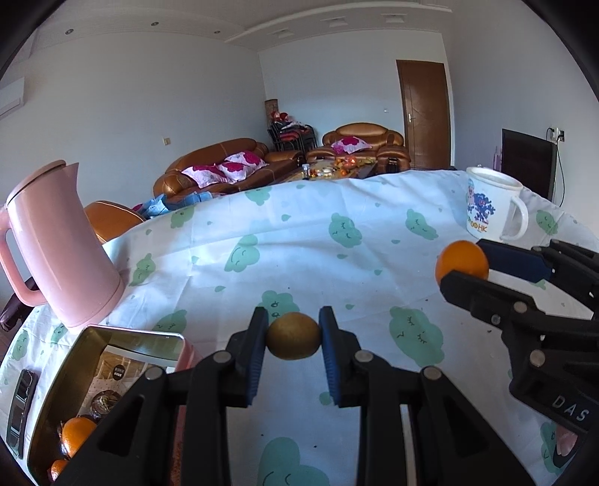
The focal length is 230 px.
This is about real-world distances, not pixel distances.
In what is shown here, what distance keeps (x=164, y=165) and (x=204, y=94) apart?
131.5cm

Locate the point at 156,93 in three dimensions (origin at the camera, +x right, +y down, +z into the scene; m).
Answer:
(-1.660, -1.968, 1.877)

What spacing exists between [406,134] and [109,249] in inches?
170.96

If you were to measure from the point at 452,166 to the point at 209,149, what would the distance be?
4071 mm

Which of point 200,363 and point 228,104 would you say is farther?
point 228,104

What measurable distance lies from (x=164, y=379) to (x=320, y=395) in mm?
113

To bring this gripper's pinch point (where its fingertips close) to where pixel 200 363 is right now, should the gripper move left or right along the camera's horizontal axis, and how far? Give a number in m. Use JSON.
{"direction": "left", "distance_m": 0.034}

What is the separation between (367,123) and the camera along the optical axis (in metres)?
3.209

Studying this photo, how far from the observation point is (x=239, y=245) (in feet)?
1.035

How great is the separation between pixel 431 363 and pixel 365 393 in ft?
0.383

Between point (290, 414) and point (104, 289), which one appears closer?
point (290, 414)

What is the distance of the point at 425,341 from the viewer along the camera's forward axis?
0.156 m

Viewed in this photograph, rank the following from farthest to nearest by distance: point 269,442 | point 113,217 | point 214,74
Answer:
point 214,74
point 113,217
point 269,442

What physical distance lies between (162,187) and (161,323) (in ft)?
7.955

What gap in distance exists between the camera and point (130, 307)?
244mm

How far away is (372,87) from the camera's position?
3.010 m

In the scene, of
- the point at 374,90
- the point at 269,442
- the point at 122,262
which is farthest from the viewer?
the point at 374,90

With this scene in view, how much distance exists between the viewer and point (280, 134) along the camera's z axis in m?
3.603

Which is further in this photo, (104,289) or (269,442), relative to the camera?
(104,289)

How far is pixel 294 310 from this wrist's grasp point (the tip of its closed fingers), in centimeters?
8.4

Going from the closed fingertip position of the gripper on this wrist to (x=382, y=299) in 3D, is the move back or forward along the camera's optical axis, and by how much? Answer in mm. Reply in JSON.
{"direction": "forward", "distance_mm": 74}

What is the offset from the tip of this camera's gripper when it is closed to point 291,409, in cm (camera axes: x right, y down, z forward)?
(-0.1, 7.0, 0.1)

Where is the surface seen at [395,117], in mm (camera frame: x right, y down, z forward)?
(1786, -2412, 3174)

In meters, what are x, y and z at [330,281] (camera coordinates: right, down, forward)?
(0.039, 0.027, 0.240)

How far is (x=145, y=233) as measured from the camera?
13.05 inches

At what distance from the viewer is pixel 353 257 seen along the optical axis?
0.866 ft

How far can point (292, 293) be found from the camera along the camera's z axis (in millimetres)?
234
